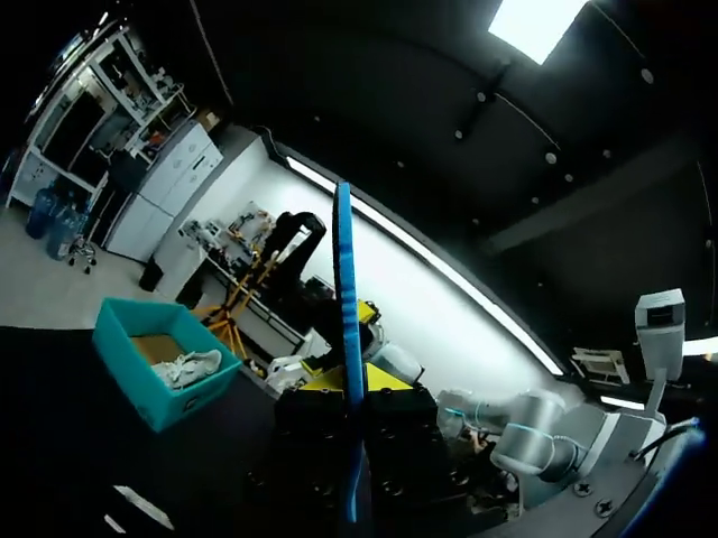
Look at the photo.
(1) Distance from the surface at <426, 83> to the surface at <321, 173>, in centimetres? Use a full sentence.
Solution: Between the surface at <321, 173> and the surface at <426, 83>, the distance is 187.4 cm.
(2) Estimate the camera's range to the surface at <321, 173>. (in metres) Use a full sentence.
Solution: The z-distance from the camera to the surface at <321, 173> is 3.042 m.
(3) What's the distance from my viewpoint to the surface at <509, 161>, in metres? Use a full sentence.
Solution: From where the picture was taken, the surface at <509, 161> is about 1.813 m away.
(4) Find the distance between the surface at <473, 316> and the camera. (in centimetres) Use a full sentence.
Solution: Measured from the camera, the surface at <473, 316> is 330.6 cm away.
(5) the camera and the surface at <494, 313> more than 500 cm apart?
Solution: no
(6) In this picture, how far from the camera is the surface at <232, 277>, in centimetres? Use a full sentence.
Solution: The distance between the lens and the surface at <232, 277> is 262.3 cm.
